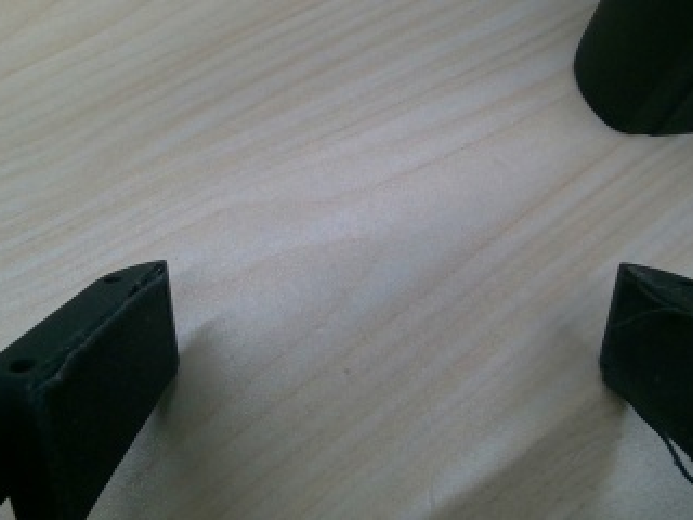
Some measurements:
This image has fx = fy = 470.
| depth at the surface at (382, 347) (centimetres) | 10.1 |
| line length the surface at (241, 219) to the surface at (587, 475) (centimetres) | 9.3 |
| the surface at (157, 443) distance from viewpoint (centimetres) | 9.3 |
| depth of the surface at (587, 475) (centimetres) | 9.0 |
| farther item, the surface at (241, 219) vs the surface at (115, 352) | surface at (241, 219) |
